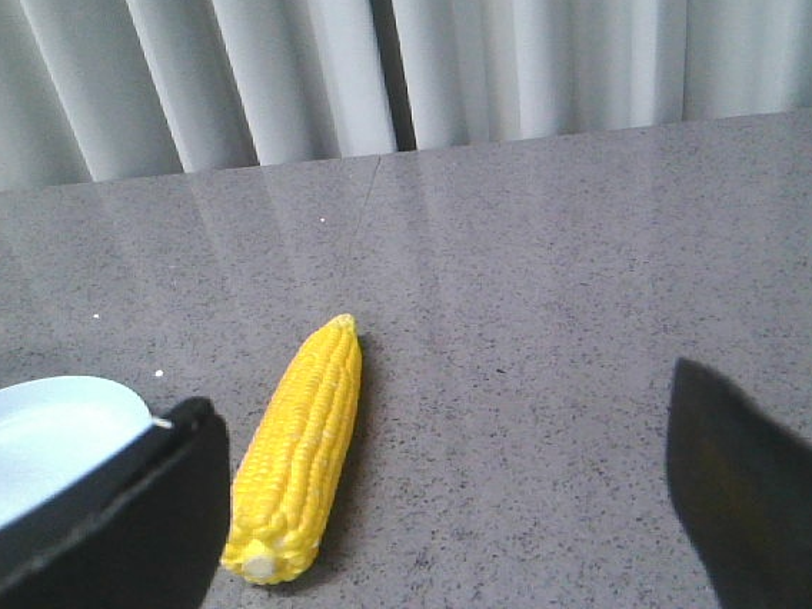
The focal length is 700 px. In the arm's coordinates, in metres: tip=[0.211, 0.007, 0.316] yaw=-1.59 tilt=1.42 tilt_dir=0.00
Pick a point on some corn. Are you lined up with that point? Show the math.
Corn: at (286, 481)
Spot straight below the gripper: below the image
Gap right in the image ~ -0.100 m
Gap up in the image ~ 0.143 m
Image right, in the arm's axes = (cos(yaw), sin(yaw)) = (cos(-1.59), sin(-1.59)) = (-0.019, -1.000)
Image up, in the arm's axes = (-sin(yaw), cos(yaw)) = (1.000, -0.019)
Move = gap right * image right + gap up * image up = -0.100 * (-0.019, -1.000) + 0.143 * (1.000, -0.019) = (0.145, 0.097) m
New position = tip + move = (0.211, 0.007) + (0.145, 0.097) = (0.356, 0.104) m
Distance to move = sqrt(0.145**2 + 0.097**2) = 0.174 m
Lined up (within 0.02 m)? 0.174 >= 0.02, so no
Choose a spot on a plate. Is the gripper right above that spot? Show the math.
Plate: at (53, 429)
Spot straight below the gripper: below the image
Gap right in the image ~ -0.278 m
Gap up in the image ~ 0.242 m
Image right, in the arm's axes = (cos(yaw), sin(yaw)) = (cos(-1.59), sin(-1.59)) = (-0.019, -1.000)
Image up, in the arm's axes = (-sin(yaw), cos(yaw)) = (1.000, -0.019)
Move = gap right * image right + gap up * image up = -0.278 * (-0.019, -1.000) + 0.242 * (1.000, -0.019) = (0.247, 0.273) m
New position = tip + move = (0.211, 0.007) + (0.247, 0.273) = (0.458, 0.280) m
Distance to move = sqrt(0.247**2 + 0.273**2) = 0.368 m
Lined up (within 0.02 m)? 0.368 >= 0.02, so no
